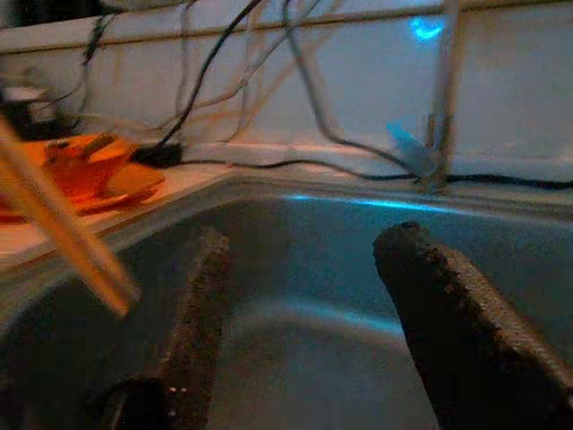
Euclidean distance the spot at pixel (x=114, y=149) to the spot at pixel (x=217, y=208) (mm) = 128
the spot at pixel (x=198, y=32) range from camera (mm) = 503
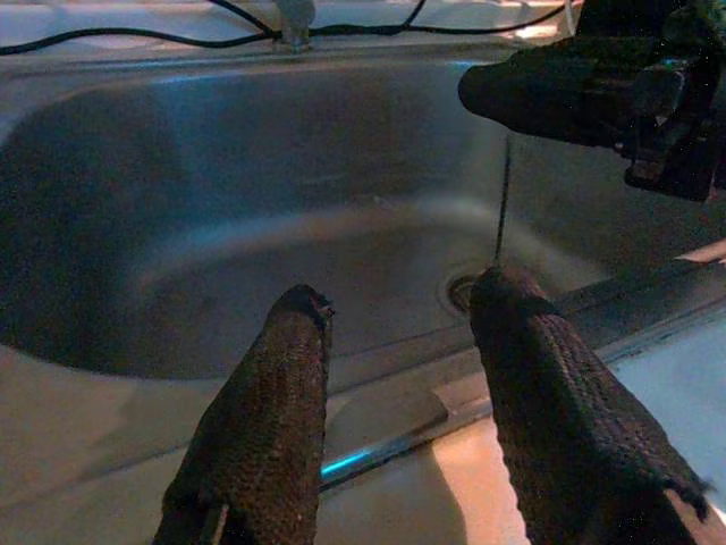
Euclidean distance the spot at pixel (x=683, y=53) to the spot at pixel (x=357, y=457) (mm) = 154
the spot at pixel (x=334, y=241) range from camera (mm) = 477
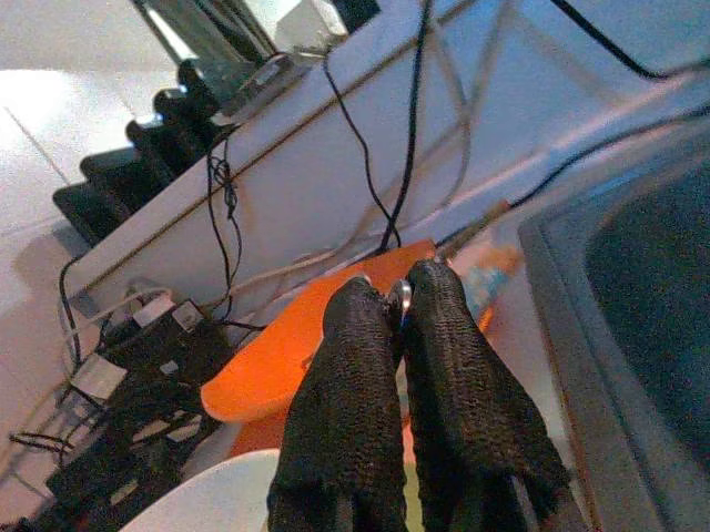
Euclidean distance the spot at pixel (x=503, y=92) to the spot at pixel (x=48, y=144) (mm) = 744
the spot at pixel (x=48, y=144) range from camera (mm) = 760
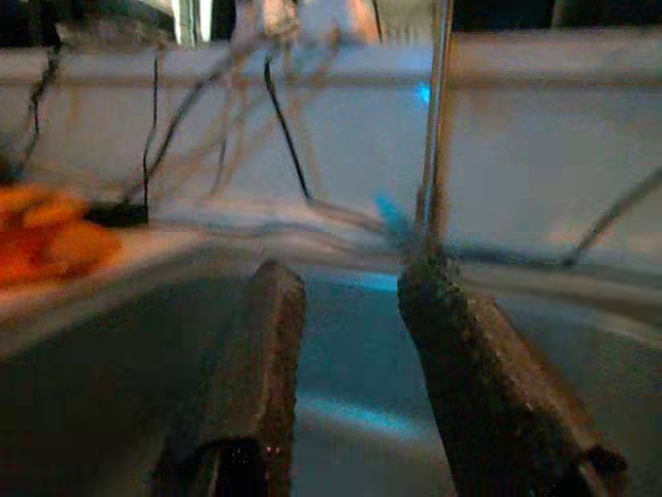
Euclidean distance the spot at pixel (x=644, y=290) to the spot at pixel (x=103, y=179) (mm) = 664
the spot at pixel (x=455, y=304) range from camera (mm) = 78
